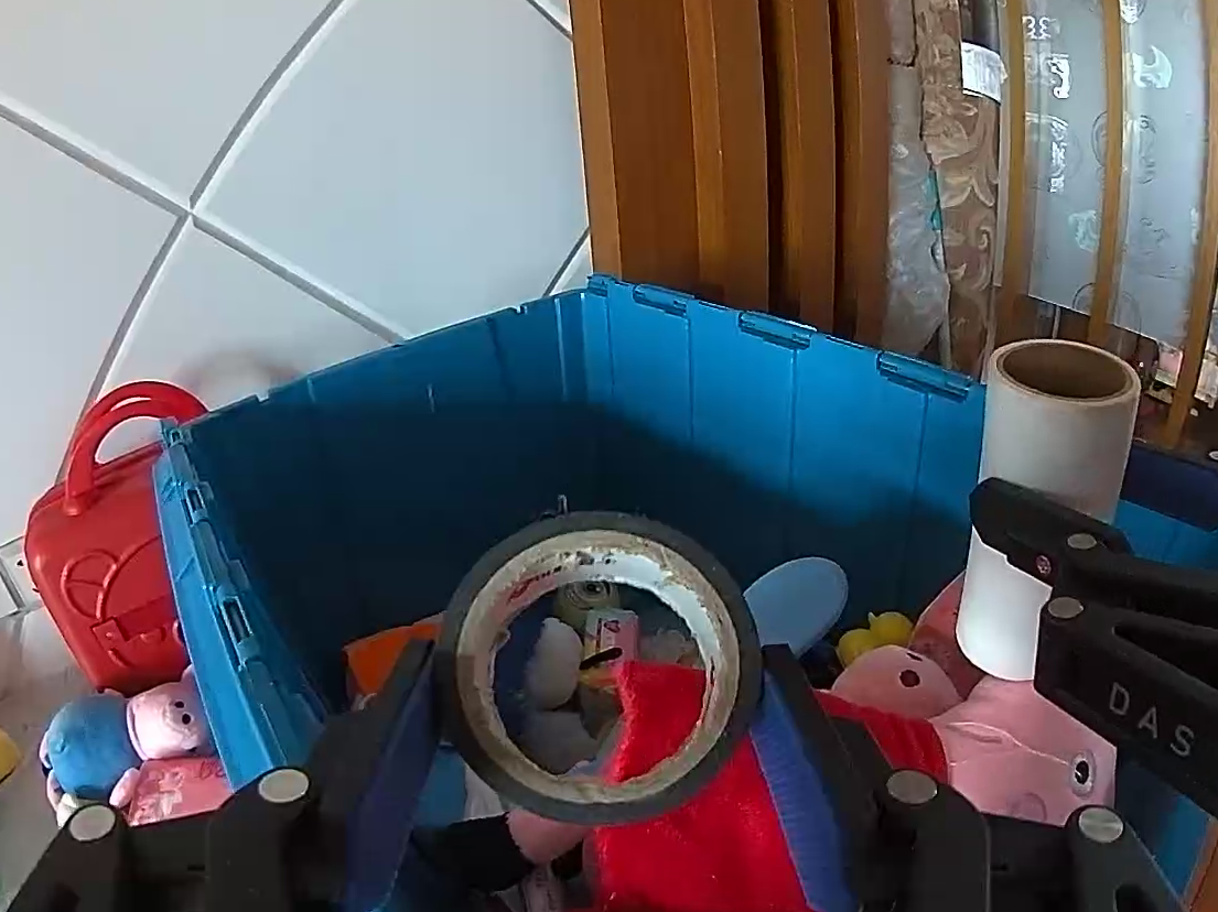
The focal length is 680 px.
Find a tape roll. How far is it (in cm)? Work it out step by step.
Location: (571, 550)
Edges: (491, 787), (701, 547)
Apparent span = √((701 − 491)² + (787 − 547)²) = 319 px
Actual span ≈ 5.4 cm
Depth = focal length × actual span / apparent span = 680 × 5.4 / 319 = 11.5 cm
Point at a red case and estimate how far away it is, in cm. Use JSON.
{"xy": [94, 550], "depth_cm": 46.2}
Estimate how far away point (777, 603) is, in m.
0.285
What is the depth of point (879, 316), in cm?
99.7
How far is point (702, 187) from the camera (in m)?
0.744
